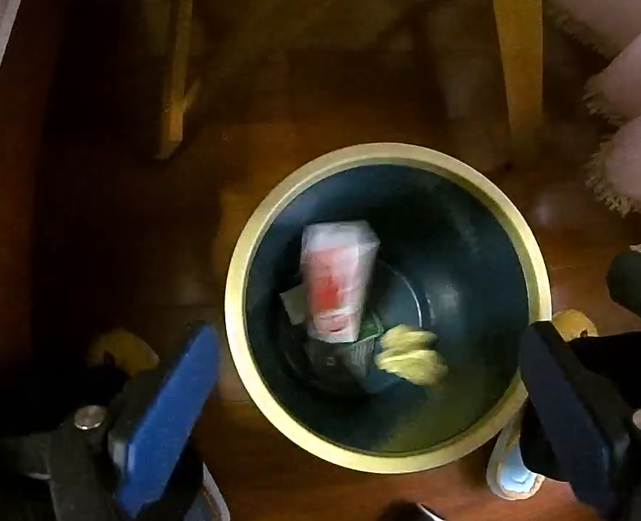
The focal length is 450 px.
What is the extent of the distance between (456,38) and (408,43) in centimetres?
9.0

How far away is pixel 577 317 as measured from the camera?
53.7 cm

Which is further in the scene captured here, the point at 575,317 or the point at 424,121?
the point at 424,121

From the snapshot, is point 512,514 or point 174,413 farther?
point 512,514

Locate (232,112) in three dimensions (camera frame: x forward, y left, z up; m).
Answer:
(0.580, 0.123, 0.199)

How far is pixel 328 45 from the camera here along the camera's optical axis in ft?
2.022

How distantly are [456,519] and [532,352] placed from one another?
53.8 cm

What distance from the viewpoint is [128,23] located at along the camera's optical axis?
58.8cm

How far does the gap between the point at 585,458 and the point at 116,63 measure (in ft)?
2.296

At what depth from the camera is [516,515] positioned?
51.4 centimetres

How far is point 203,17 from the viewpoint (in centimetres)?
60.4

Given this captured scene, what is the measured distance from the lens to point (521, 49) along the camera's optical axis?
29.6 centimetres

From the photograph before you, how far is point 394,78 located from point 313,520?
622mm

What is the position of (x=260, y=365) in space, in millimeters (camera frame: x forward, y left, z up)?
(305, 42, -73)

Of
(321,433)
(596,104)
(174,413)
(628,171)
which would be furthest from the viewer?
(596,104)

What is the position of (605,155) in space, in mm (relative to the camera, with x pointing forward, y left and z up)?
(521, -397, 138)

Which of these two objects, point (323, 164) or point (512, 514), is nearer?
point (323, 164)

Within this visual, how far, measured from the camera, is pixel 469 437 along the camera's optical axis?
0.285 metres

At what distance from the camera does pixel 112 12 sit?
58.8cm

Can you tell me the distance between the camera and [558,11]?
1.977ft

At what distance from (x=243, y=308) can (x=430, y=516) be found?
0.375 m

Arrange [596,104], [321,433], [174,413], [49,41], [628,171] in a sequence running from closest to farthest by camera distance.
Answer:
1. [174,413]
2. [321,433]
3. [49,41]
4. [628,171]
5. [596,104]

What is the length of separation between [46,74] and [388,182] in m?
0.386
